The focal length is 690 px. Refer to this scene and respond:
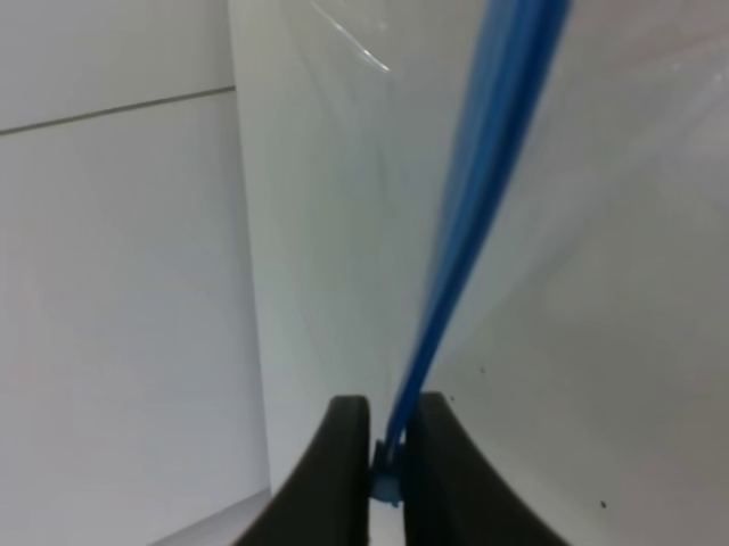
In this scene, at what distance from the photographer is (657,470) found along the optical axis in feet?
0.81

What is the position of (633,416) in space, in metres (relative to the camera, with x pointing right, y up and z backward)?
(0.096, -0.051, -0.255)

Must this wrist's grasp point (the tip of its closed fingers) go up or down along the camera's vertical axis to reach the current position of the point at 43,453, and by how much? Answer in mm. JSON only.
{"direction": "down", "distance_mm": 79}

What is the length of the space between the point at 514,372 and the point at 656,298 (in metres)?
0.09

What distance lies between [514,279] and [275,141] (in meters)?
0.18

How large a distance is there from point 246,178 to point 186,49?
101 millimetres

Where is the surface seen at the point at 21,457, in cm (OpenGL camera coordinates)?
(-21.2, -11.0, -42.2)

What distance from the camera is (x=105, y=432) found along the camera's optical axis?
1.479 feet

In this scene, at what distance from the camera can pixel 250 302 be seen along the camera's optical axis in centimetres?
47.6

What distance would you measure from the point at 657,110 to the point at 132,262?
0.30m

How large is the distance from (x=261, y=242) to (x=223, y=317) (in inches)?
2.24

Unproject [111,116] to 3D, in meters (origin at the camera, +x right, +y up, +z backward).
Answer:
(-0.133, 0.082, -0.356)

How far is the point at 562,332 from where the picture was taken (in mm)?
271

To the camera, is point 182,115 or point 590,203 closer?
point 590,203

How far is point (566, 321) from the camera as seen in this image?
26.6 cm

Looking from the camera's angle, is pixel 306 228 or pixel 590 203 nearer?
pixel 590 203

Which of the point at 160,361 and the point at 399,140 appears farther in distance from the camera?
the point at 160,361

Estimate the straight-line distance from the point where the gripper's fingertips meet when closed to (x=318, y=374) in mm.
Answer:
341

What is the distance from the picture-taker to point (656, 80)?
20.2 centimetres

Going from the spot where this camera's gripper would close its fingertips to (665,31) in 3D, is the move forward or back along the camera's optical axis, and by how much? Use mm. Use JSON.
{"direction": "forward", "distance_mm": 70}

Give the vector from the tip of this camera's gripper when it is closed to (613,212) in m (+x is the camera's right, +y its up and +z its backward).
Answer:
(0.077, 0.052, -0.107)

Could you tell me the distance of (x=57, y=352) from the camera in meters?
0.40

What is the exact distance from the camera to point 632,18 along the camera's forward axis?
201 mm

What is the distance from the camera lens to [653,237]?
0.22 meters

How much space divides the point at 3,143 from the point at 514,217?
0.800ft
